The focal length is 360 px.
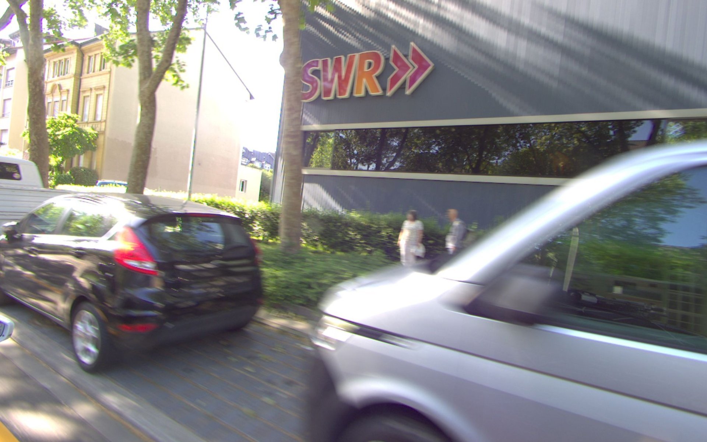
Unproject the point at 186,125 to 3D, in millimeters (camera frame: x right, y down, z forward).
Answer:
(-14649, -8842, 31572)

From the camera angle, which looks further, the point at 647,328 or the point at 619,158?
the point at 647,328

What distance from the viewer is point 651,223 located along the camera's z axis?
1.23 meters

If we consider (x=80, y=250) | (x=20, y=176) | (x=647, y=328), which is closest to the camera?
(x=647, y=328)

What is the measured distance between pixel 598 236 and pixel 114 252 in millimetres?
3287

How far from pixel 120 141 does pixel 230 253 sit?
1164 inches

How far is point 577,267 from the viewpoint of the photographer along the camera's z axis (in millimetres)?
1287

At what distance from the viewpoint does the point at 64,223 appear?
355cm

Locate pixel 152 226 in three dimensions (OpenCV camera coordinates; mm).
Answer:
(-1751, -35, 3139)

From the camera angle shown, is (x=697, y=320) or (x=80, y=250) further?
(x=80, y=250)

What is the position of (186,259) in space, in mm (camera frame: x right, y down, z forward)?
(-1410, 230, 3049)

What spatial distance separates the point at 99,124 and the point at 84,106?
340 cm

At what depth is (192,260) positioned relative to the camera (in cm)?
309

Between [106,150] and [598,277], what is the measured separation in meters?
32.0

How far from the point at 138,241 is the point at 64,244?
34.6 inches

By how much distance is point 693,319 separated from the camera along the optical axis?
2247mm

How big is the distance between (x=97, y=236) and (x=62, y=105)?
34.8 meters

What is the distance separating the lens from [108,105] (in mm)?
26430

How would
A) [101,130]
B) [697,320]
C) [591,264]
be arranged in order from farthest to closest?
[101,130] → [697,320] → [591,264]

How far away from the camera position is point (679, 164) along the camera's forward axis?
3.98 ft

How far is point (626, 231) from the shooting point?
1221mm

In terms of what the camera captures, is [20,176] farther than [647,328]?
Yes

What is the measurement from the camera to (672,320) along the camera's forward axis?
2.37 meters
